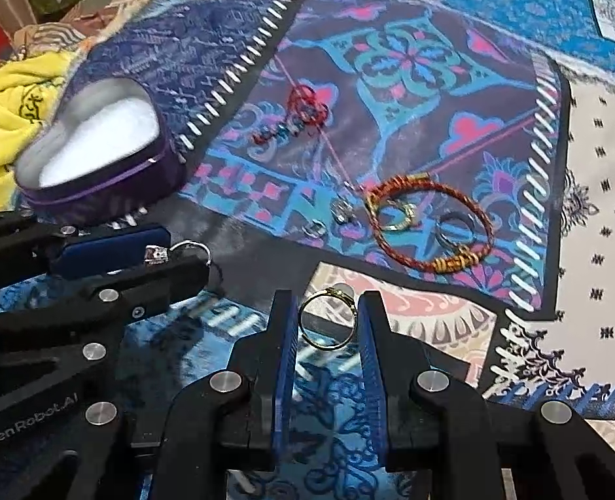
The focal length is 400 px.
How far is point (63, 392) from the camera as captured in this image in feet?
0.286

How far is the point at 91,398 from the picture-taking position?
9.2 centimetres

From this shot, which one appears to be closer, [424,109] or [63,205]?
[63,205]

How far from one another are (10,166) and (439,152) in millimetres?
485

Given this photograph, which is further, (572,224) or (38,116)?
(38,116)

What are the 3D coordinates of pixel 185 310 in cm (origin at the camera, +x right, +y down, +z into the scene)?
(-5.5, 2.8, 17.5)

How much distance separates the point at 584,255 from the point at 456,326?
79mm

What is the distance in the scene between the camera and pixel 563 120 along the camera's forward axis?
0.197 metres

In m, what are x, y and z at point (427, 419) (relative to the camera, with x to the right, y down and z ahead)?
(0.023, 0.034, 0.073)

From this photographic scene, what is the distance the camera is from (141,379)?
15.5cm

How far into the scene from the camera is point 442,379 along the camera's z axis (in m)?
0.078

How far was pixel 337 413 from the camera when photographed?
0.467 ft

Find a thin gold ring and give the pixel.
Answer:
(328, 321)

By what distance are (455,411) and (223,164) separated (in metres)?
0.183

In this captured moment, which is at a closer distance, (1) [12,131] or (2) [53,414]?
(2) [53,414]

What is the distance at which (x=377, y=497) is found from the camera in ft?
0.422

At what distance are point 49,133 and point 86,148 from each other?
32 millimetres

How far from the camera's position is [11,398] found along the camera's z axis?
0.075 m
